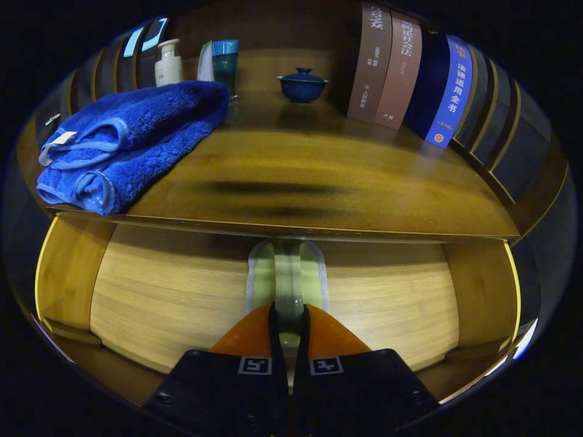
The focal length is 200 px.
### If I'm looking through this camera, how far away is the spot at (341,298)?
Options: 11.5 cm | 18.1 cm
18.1 cm

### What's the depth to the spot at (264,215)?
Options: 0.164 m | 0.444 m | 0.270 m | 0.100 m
0.100 m

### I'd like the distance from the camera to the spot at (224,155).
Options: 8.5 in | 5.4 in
5.4 in

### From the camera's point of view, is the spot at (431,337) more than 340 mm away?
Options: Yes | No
No

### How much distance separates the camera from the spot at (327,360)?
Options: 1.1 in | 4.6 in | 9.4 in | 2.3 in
2.3 in

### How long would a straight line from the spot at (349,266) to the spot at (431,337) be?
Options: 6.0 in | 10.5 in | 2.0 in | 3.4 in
6.0 in

